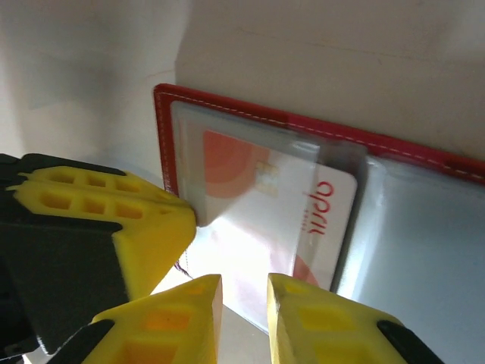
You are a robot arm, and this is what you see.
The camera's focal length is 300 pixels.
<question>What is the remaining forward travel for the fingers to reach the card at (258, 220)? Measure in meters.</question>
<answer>0.024 m.</answer>
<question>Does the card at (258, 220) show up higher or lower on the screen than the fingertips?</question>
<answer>Higher.</answer>
